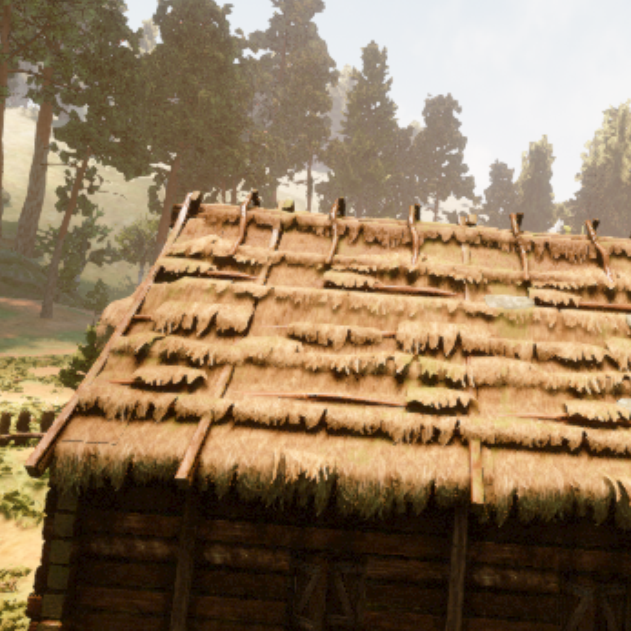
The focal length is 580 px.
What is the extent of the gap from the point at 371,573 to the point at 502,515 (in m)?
2.16

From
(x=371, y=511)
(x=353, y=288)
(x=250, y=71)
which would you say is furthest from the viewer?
(x=250, y=71)

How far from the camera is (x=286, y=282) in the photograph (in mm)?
11647

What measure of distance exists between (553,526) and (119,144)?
47.0m

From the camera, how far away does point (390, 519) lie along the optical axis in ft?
29.2

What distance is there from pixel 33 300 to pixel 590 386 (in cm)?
5214

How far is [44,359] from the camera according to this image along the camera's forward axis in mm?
34741

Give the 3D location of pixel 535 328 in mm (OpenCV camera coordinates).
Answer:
(4081, 233, 10297)

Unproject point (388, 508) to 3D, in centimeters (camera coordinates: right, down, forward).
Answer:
(110, 273, 854)

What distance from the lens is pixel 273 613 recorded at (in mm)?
9177

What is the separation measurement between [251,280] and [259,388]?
2656 mm

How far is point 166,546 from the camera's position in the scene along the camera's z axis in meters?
9.43

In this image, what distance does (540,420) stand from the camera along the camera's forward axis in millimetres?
8910

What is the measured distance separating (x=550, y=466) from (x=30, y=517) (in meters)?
12.4

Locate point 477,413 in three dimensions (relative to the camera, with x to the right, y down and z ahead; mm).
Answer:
(2602, 1547, 9114)

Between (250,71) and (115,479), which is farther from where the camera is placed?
(250,71)

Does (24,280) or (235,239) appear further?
(24,280)

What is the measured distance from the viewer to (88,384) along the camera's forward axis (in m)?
10.0

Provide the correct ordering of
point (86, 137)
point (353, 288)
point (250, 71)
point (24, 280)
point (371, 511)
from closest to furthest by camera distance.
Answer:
point (371, 511) < point (353, 288) < point (86, 137) < point (24, 280) < point (250, 71)

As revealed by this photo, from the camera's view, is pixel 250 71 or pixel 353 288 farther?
pixel 250 71

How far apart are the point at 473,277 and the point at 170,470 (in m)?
6.38

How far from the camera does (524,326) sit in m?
10.3

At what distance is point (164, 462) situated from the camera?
9.02 m
